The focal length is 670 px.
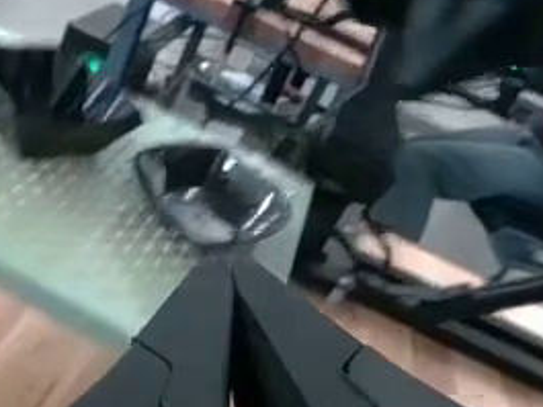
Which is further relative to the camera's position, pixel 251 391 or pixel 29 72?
pixel 29 72

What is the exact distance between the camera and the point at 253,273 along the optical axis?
100mm

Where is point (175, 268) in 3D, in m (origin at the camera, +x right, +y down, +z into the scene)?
(-0.048, 0.032, 0.328)

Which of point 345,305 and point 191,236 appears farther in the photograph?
point 345,305

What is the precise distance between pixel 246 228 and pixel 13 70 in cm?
16.4

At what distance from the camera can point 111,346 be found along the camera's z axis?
27.8 centimetres

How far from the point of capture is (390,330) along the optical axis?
0.677 metres

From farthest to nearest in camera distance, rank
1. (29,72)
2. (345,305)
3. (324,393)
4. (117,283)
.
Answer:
(345,305), (29,72), (117,283), (324,393)

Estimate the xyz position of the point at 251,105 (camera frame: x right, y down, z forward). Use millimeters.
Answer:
(-100, -442, 2987)

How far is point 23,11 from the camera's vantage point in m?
3.358

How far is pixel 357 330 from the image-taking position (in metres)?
0.652

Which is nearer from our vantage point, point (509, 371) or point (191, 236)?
point (191, 236)

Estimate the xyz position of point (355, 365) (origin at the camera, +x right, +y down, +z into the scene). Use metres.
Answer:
(0.008, 0.017, 0.072)

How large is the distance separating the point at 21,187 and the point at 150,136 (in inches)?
4.66

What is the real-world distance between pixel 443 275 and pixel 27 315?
0.504 metres

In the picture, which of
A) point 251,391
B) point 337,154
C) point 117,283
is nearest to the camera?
point 251,391

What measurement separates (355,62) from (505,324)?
1.075 metres

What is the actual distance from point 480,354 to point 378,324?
112 millimetres

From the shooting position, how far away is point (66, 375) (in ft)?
1.437

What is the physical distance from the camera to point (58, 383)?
430mm

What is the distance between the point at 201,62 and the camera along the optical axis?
2.910 metres

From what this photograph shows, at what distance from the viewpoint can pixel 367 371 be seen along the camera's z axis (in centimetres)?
7.1

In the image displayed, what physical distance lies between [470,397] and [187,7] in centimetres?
129.5
